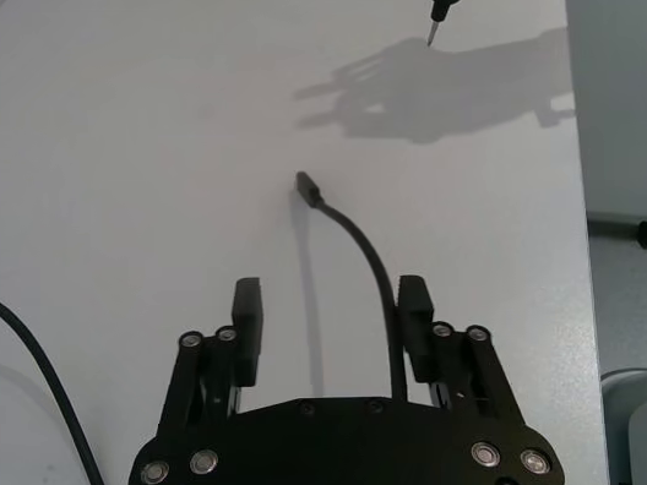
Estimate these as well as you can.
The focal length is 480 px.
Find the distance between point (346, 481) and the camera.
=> I'd say 0.096 m.
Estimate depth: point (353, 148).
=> 0.272 m from the camera.
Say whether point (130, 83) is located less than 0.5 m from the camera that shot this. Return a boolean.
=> true
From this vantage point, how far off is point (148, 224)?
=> Depth: 0.265 m.
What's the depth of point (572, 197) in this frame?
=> Its depth is about 0.239 m.
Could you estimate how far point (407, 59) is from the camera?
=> It's 0.302 m away.
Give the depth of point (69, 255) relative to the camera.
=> 0.261 m or so.
